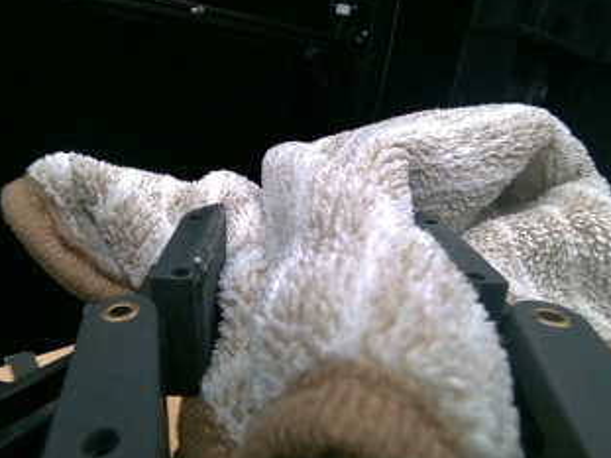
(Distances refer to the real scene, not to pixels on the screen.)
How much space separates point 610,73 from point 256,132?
1257 millimetres

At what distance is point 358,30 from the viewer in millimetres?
1378

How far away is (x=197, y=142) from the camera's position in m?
1.188

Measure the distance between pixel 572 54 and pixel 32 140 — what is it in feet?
5.911

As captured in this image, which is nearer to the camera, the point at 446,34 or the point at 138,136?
the point at 138,136

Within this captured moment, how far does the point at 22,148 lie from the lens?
0.876 m

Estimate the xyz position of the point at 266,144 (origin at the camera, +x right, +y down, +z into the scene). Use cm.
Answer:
(-13.0, -27.3, 137.7)

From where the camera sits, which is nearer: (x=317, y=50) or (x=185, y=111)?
(x=185, y=111)

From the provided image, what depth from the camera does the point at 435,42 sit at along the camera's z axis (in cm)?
135.4

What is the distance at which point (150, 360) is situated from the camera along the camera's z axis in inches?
2.35

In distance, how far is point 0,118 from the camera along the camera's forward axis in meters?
0.832

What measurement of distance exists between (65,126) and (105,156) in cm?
11.3

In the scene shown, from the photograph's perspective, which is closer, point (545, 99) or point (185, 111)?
point (185, 111)

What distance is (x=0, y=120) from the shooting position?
833 mm

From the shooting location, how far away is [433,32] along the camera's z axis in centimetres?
135.0

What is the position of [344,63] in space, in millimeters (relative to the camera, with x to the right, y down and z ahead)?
(127, -549, 1430)

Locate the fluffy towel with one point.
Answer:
[405, 189]
